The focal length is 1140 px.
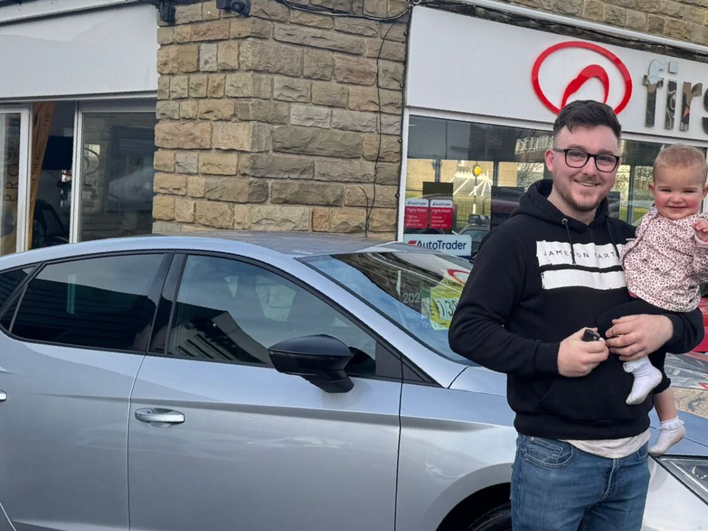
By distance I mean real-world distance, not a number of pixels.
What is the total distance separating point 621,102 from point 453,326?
26.5ft

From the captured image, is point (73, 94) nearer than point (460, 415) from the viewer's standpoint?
No

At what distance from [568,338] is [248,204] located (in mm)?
5499

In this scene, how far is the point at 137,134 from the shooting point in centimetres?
958

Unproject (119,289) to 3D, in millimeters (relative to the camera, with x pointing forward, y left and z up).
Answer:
(4477, 897, -93)

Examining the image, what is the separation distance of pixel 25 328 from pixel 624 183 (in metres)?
7.47

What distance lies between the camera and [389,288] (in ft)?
13.5

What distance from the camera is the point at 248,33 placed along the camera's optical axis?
8030 millimetres

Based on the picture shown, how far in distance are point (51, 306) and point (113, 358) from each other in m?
0.50

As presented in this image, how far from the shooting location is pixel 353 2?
27.8 ft

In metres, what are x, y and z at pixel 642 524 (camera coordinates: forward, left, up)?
(3.22, -0.83, -0.75)

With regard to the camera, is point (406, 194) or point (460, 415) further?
point (406, 194)

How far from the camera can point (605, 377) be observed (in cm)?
284

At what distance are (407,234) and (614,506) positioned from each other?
6.17 m

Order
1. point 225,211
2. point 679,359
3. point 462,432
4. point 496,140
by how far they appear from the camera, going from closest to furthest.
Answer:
1. point 462,432
2. point 679,359
3. point 225,211
4. point 496,140

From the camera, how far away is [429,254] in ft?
15.7

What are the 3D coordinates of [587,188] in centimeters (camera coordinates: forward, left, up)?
(295, -61, 20)

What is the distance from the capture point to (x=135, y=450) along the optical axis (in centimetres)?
412

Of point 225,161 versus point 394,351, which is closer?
point 394,351

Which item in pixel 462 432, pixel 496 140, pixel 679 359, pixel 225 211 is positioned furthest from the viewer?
pixel 496 140

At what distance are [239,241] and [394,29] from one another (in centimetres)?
479

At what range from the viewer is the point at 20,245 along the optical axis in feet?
36.7

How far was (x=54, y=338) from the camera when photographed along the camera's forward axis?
179 inches
